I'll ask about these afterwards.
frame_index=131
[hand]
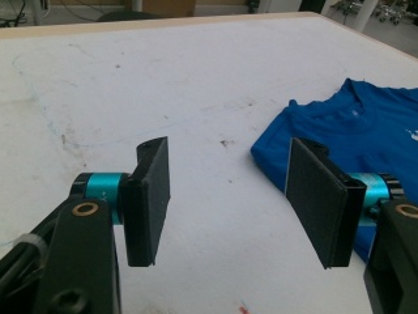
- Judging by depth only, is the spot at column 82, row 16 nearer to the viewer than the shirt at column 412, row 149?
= no
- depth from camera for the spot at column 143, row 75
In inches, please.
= 12.1
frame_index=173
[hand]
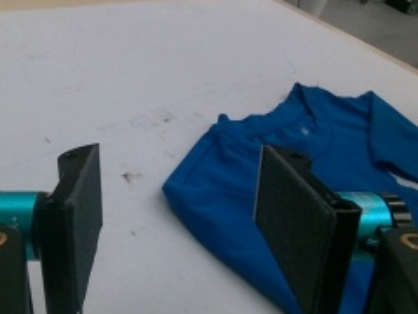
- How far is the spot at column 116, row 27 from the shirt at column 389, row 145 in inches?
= 11.5
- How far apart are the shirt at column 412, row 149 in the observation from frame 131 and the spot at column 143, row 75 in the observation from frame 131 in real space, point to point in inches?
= 11.6
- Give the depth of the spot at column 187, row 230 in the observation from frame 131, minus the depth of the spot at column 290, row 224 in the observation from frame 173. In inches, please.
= 3.2
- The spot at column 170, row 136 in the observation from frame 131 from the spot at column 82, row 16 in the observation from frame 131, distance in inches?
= 86.4
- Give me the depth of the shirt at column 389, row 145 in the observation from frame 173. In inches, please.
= 14.7
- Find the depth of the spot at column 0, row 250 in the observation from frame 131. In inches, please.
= 5.8
